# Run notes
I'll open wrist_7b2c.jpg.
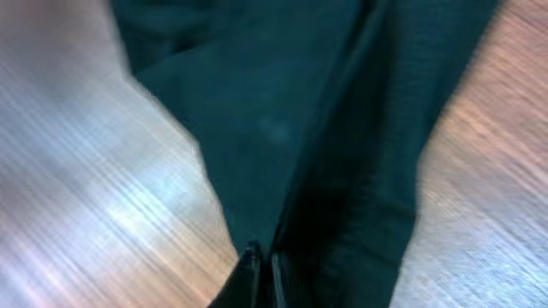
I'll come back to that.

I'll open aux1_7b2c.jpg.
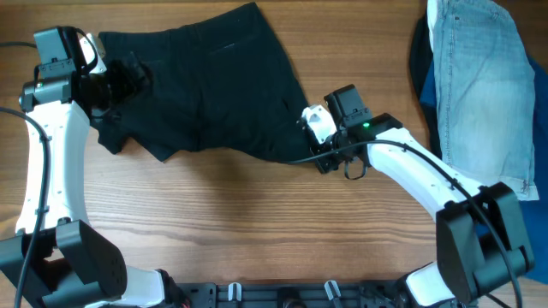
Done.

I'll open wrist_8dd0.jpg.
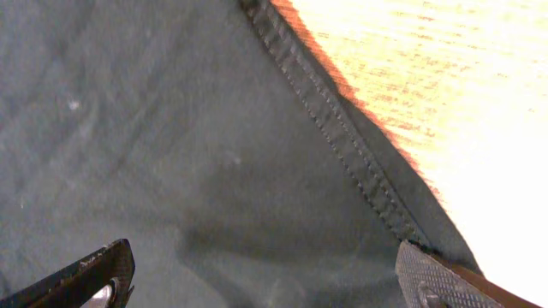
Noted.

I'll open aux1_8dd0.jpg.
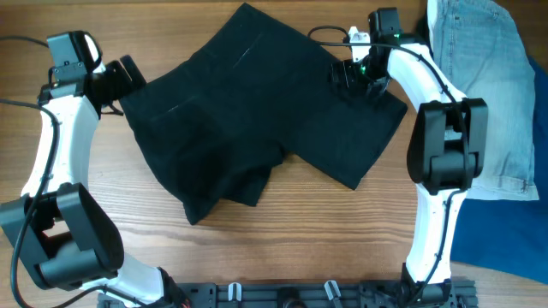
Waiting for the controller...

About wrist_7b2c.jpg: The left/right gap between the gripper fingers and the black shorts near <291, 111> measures 1 centimeter right.
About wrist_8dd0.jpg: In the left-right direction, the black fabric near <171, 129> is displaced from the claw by 4 centimeters left.
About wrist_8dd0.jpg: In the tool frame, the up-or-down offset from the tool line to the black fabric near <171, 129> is 3 centimeters up.
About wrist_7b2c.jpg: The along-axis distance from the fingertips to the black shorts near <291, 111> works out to 6 centimeters.
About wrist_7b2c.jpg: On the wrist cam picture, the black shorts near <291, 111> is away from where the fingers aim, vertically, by 3 centimeters up.
